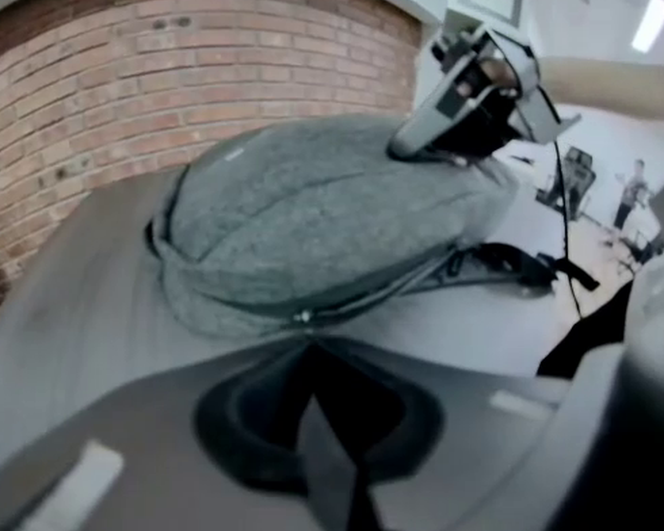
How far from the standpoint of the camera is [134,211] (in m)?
0.26

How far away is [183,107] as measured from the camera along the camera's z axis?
38.7 centimetres

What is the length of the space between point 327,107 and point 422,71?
60.6 centimetres

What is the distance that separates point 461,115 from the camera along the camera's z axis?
0.12 m

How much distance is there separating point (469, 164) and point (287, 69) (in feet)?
2.24

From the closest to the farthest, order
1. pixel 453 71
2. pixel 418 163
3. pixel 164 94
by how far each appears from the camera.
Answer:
pixel 453 71
pixel 418 163
pixel 164 94

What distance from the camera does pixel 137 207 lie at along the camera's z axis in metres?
0.27

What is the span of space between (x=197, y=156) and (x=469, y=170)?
690mm

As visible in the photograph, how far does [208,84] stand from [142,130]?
9.31 inches

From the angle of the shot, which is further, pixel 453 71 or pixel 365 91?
pixel 365 91

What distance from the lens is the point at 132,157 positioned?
378 millimetres

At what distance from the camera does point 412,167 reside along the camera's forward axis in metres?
0.16

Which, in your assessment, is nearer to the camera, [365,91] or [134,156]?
[134,156]

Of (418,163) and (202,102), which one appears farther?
(202,102)

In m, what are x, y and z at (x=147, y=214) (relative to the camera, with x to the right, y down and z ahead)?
(-0.309, -0.077, 0.254)

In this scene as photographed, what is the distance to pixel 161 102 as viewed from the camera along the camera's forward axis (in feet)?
1.12

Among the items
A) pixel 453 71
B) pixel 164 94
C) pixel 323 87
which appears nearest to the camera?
pixel 453 71

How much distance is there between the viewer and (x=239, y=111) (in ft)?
1.60

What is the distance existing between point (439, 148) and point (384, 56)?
916 mm

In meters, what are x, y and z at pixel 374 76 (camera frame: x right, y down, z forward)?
(0.206, -0.795, 0.649)

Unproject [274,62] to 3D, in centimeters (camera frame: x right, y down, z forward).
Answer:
(-17.0, -64.0, 44.2)

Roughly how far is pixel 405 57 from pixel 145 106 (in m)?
1.10

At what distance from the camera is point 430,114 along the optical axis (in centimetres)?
12.8
